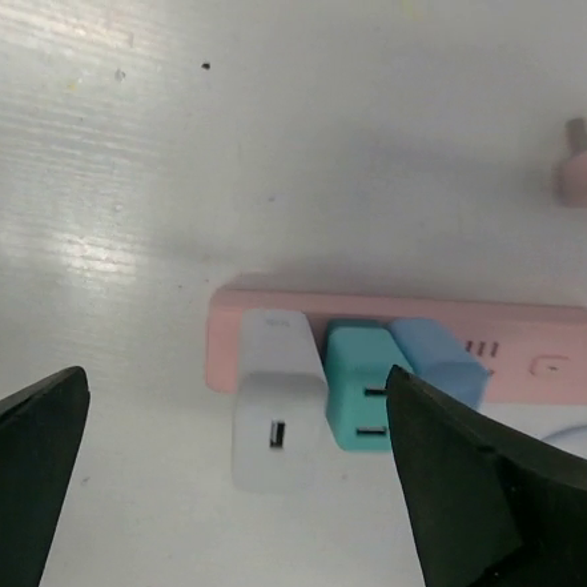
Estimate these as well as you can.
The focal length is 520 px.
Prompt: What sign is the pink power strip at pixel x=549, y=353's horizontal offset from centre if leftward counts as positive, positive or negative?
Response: negative

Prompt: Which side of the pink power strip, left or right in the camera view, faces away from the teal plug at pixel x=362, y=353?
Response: right

